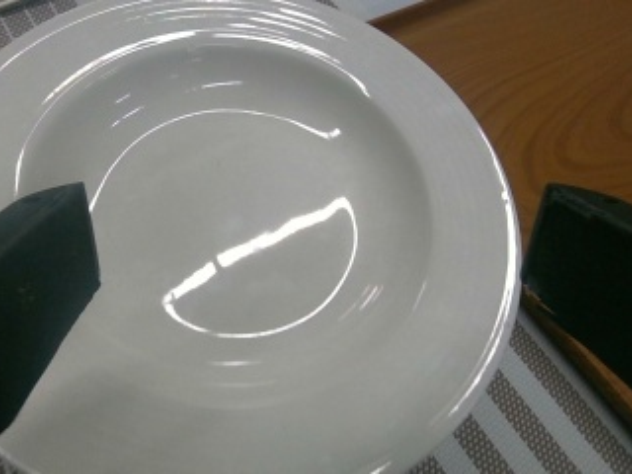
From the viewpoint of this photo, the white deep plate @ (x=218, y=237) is 17.2 centimetres away.
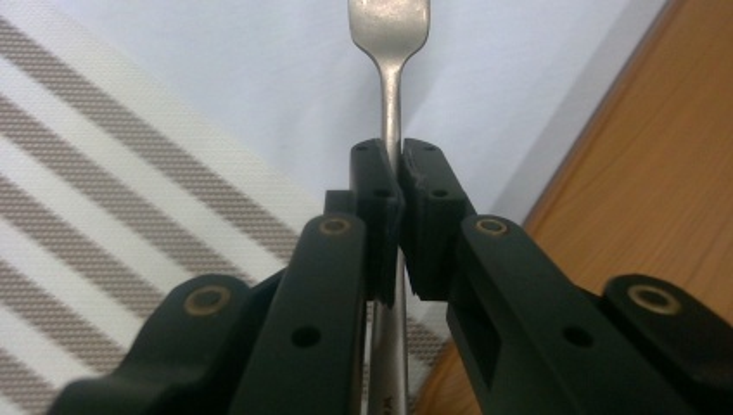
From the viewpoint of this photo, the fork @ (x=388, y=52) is 10.7 centimetres away.
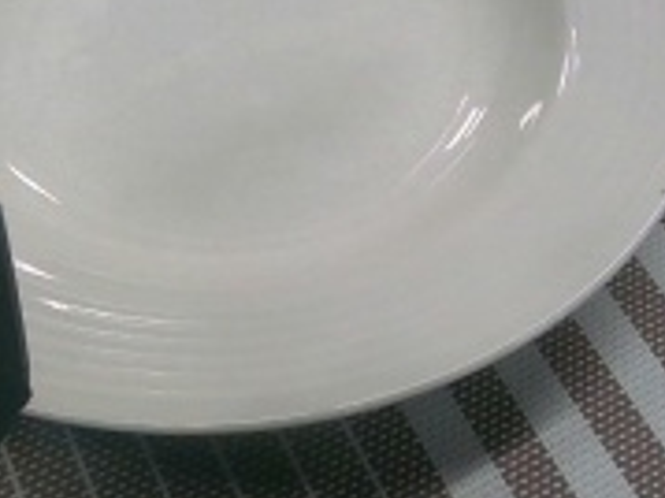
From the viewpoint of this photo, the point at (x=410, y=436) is 16.4 centimetres away.
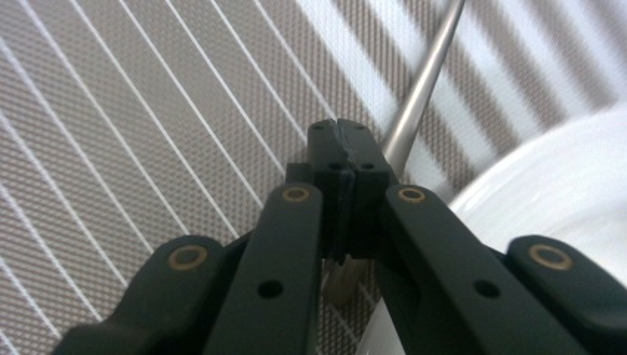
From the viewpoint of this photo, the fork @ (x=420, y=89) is 11.1 centimetres away.
